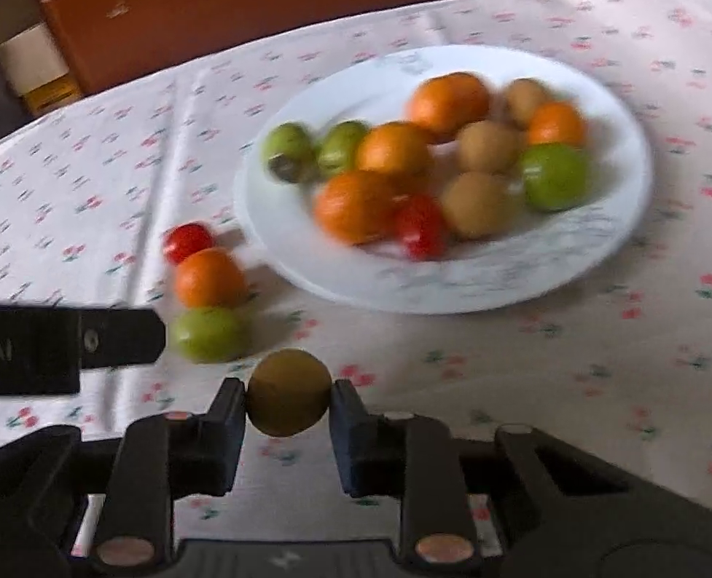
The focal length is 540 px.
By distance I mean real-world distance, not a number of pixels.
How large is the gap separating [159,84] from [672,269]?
1.264 ft

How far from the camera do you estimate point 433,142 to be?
245mm

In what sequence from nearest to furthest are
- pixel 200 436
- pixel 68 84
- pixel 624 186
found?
pixel 200 436
pixel 624 186
pixel 68 84

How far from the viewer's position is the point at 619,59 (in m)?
0.305

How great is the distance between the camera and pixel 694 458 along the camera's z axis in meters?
0.148

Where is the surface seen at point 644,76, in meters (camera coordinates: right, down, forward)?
(0.186, -0.129, 0.288)

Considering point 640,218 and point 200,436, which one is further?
point 640,218

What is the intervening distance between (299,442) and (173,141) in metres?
0.237

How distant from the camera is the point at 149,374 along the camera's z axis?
0.218 meters

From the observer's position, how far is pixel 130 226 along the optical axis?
0.287 meters

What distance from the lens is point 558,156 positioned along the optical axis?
21.2 centimetres

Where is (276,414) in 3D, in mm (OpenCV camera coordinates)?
(-20, 32, 133)

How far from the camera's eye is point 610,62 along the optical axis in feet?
1.003

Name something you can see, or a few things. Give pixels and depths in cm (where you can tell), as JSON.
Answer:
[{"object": "white plate", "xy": [611, 226], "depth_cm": 20.4}, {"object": "green fruit", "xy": [211, 334], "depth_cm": 20.4}, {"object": "red tomato", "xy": [188, 242]}, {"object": "brown kiwi", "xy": [289, 392], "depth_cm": 13.4}]

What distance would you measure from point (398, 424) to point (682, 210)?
196 mm

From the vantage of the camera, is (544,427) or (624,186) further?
(624,186)

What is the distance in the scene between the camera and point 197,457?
0.093 m

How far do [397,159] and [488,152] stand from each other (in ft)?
0.140
